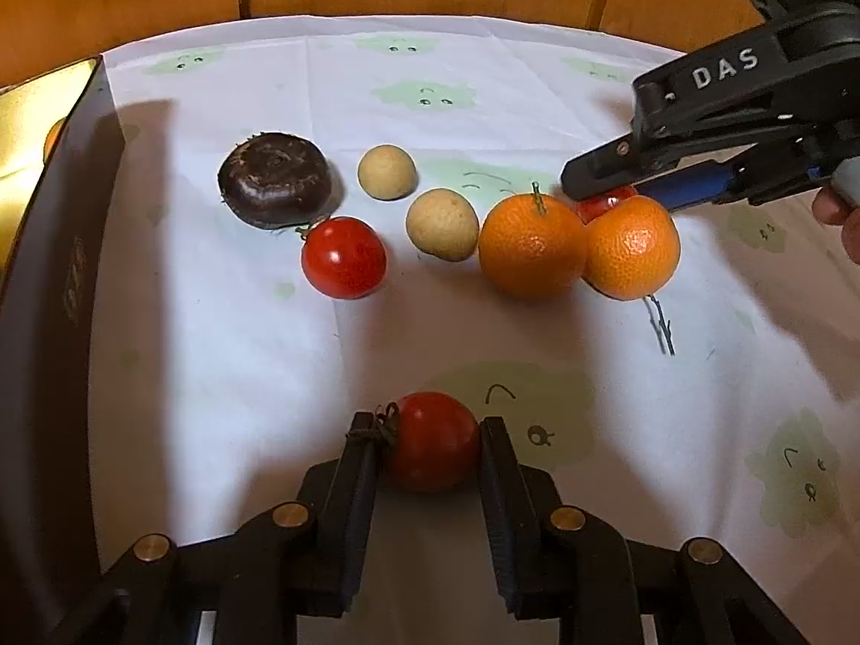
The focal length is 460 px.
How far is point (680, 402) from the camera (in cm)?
14.6
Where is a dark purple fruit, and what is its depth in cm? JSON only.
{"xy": [276, 177], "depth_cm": 16.3}
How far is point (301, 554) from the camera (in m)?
0.070
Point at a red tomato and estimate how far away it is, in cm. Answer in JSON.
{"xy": [433, 442], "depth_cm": 10.8}
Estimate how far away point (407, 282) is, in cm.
16.7
